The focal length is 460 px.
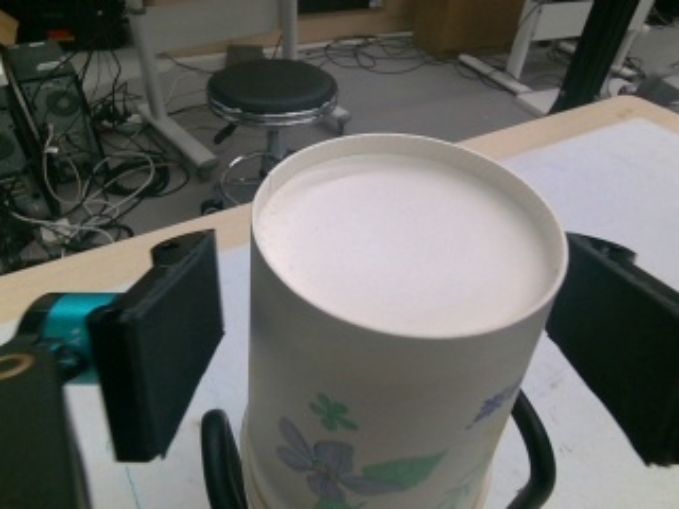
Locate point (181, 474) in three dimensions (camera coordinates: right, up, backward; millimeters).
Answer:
(-81, -113, -237)

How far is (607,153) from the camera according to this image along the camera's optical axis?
507 mm

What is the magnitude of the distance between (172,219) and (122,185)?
0.260 meters

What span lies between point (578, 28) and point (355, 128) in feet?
3.864

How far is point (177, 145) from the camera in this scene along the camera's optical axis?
1.580 meters

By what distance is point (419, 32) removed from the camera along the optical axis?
2.586 m

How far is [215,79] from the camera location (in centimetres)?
111.2

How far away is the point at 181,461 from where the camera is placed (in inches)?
9.50

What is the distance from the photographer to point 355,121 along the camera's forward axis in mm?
1924

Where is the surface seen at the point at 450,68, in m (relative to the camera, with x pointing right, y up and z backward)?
(0.587, 0.979, -2.416)

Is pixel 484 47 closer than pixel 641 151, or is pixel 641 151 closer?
pixel 641 151

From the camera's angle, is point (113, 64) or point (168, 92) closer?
point (168, 92)

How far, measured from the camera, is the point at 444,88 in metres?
2.229

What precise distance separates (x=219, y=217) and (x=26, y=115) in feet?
4.008

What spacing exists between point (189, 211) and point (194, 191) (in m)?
0.101

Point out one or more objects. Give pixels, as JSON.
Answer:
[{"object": "flower-printed top cup", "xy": [402, 264]}]

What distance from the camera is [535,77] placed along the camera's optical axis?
237.9 centimetres
